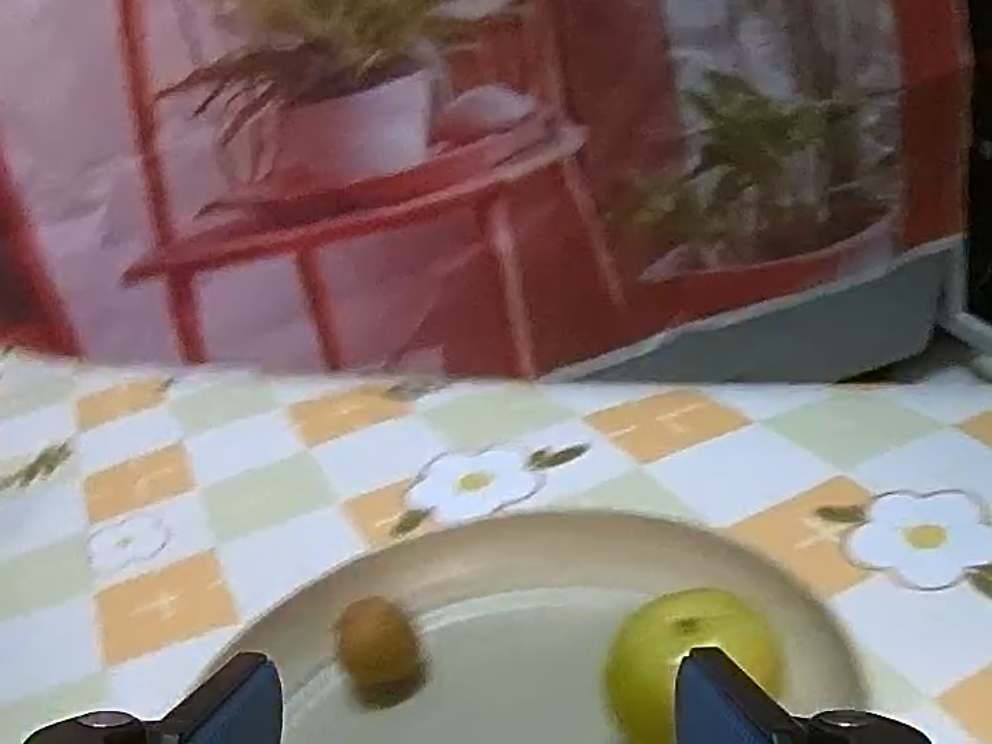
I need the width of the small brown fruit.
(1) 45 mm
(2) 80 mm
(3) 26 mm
3
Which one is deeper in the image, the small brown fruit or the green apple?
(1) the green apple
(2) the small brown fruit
2
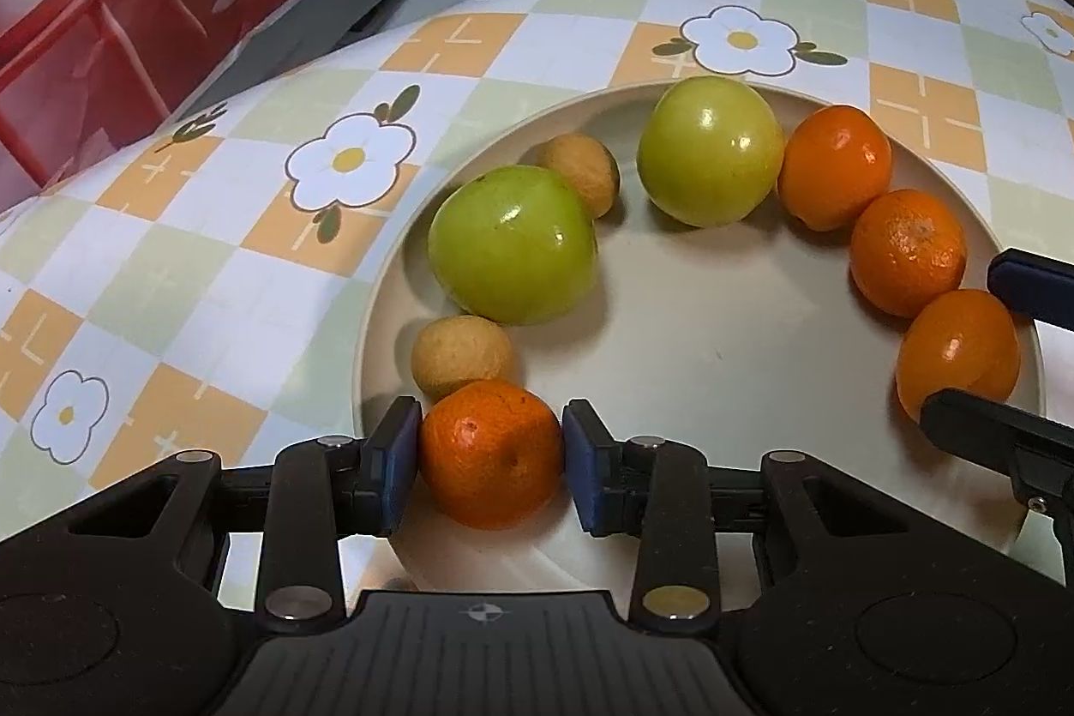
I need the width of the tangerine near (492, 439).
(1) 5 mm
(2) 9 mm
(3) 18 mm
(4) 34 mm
4
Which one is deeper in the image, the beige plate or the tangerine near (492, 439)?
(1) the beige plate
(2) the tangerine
1
